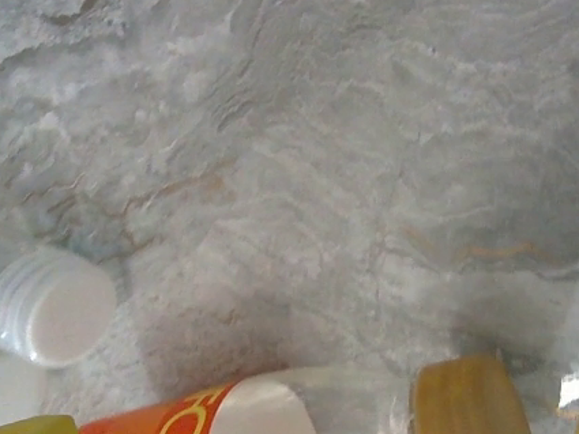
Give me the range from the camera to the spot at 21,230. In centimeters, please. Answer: 23.0 centimeters
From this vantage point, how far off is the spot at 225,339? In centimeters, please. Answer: 19.6 centimeters
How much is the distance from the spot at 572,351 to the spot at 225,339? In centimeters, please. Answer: 11.6 centimeters
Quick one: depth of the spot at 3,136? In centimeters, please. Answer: 23.9 centimeters
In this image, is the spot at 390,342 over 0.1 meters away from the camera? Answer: yes
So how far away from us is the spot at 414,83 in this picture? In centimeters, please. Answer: 14.0 centimeters
